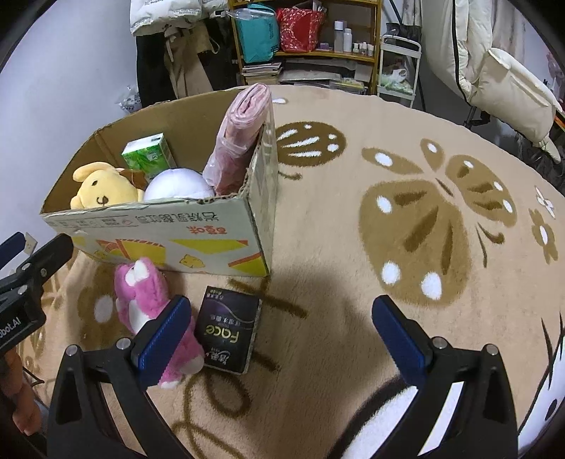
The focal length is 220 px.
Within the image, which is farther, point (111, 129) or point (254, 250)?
point (111, 129)

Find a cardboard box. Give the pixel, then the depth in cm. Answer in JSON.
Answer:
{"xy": [170, 230], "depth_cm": 12.6}

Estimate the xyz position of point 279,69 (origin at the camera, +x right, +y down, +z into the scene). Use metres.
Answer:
(-0.013, -0.819, 0.855)

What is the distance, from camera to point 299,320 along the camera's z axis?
16.7cm

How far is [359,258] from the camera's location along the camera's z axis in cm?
19.2

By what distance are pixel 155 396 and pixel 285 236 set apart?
20.1 cm

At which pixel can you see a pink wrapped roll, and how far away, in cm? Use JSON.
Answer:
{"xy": [240, 141], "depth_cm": 10.9}

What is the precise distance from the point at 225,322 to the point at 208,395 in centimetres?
6.9

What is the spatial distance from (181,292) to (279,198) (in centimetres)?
14.2

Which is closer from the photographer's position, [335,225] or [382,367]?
[382,367]

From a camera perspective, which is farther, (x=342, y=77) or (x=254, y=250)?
(x=342, y=77)

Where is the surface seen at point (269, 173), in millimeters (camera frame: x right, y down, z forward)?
(-10, -50, 174)

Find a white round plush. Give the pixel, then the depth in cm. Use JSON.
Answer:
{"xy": [180, 185], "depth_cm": 15.9}

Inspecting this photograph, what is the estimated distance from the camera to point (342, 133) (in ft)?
0.971

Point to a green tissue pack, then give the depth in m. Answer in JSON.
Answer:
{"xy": [148, 155], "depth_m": 0.199}

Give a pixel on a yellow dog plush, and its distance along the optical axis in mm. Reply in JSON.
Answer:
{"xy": [102, 187], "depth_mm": 146}

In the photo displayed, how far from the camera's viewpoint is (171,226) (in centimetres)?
12.2

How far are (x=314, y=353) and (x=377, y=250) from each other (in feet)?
0.365

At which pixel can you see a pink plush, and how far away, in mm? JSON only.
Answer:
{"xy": [152, 307], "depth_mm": 135}

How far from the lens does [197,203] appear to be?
103 mm

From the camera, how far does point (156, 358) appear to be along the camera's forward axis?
0.209 feet

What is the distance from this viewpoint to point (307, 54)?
767 mm

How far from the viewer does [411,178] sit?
0.793 ft
